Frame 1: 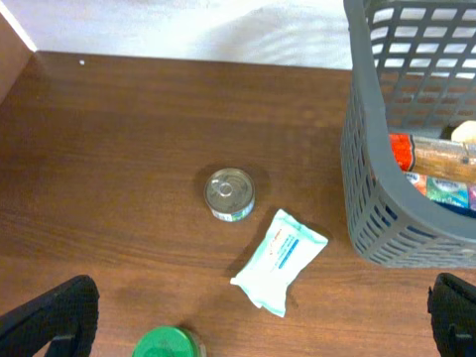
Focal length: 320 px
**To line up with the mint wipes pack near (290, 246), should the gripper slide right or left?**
right

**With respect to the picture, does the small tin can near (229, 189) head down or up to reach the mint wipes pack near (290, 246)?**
down

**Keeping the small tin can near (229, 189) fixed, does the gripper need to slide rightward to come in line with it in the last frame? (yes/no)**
no

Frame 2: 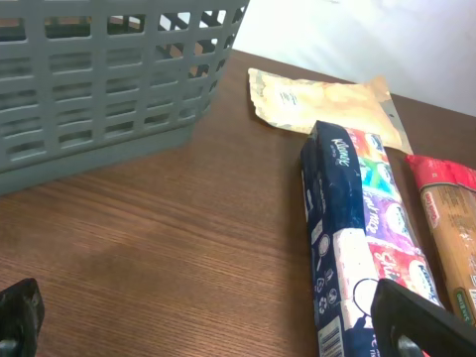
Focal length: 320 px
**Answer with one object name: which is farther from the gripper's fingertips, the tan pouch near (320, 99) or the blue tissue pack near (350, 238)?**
the tan pouch

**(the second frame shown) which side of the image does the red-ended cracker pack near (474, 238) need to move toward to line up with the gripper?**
left

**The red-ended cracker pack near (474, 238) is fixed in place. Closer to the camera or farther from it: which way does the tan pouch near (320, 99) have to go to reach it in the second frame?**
closer

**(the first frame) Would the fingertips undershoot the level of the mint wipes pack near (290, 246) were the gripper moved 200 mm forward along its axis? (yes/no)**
yes

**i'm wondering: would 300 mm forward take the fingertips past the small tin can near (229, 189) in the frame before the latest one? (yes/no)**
no

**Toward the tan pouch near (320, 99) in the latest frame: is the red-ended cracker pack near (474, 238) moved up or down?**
up

